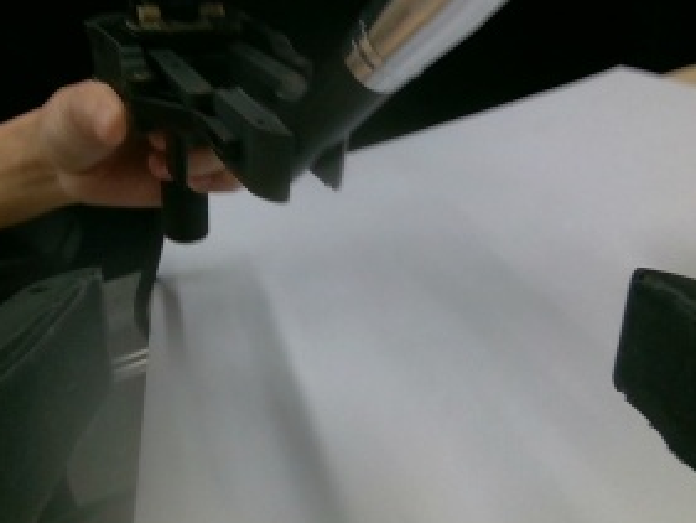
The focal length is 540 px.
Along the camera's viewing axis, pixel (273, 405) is 11.2 inches out.
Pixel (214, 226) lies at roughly 18.6 inches from the camera.
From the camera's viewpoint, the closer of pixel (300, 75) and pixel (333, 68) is pixel (333, 68).
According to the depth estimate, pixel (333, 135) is 6.0 inches from the camera.
